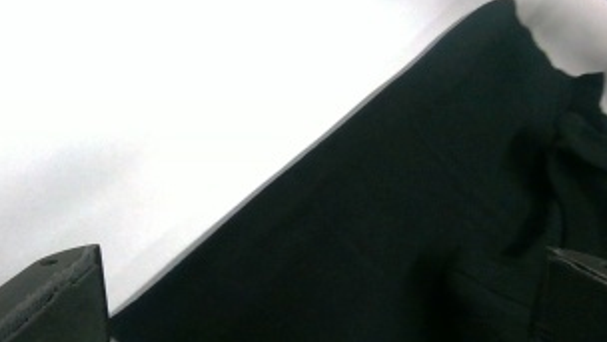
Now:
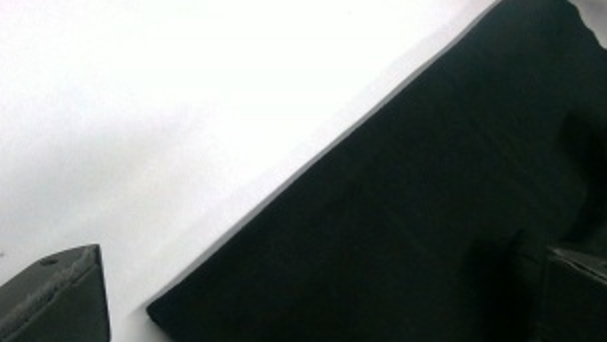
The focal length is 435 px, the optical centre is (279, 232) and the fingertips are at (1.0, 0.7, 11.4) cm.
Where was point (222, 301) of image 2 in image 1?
[174, 316]
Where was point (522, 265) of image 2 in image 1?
[455, 279]
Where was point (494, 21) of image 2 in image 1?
[448, 44]
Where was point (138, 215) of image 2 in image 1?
[99, 237]
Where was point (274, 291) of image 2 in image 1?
[224, 306]
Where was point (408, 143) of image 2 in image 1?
[359, 164]
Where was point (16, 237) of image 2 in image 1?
out of view
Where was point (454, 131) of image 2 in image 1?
[404, 152]
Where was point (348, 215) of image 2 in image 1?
[297, 234]
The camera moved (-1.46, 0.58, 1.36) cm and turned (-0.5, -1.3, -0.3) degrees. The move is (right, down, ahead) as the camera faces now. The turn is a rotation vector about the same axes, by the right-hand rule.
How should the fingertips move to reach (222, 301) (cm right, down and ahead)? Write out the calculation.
Same point in image 1: (174, 316)
Lens distortion: small
Corrected for the turn = (174, 316) rotated by (0.5, 1.3, 0.3) degrees = (184, 311)
Shift in x = 184 - 222 = -38 px
Pixels from centre = 184 - 279 = -95 px
Depth = (focal length * move right - pixels from centre * move ahead) / shift = (435 * (-1.46) - (-95) * 1.36) / (-38) = (-635.1 - (-129.2)) / (-38) = -505.9 / (-38) = 13.3 cm
Right of the camera = (x - centre x) * depth / focal length = (222 - 279) * 13.3 / 435 = -1.7 cm
Down from the camera = (y - centre y) * depth / focal length = (301 - 232) * 13.3 / 435 = 2.1 cm
Offset = (right, down, depth) - fingertips = (-1.7, 2.1, 13.3) - (1.0, 0.7, 11.4) = (-2.7, 1.4, 1.9) cm
Would the fingertips close on that exact spot? no
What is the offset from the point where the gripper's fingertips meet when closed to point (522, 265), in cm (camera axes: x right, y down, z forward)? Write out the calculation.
Same point in image 1: (455, 279)
Lens distortion: small
Corrected for the turn = (455, 279) rotated by (0.5, 1.3, 0.3) degrees = (466, 277)
Shift in x = 466 - 522 = -56 px
Pixels from centre = 466 - 279 = 187 px
Depth = (focal length * move right - pixels from centre * move ahead) / shift = (435 * (-1.46) - 187 * 1.36) / (-56) = (-635.1 - 254.32) / (-56) = -889.42 / (-56) = 15.9 cm
Right of the camera = (x - centre x) * depth / focal length = (522 - 279) * 15.9 / 435 = 8.9 cm
Down from the camera = (y - centre y) * depth / focal length = (265 - 232) * 15.9 / 435 = 1.2 cm
Offset = (right, down, depth) - fingertips = (8.9, 1.2, 15.9) - (1.0, 0.7, 11.4) = (7.9, 0.5, 4.5) cm
Would the fingertips close on that exact spot? no
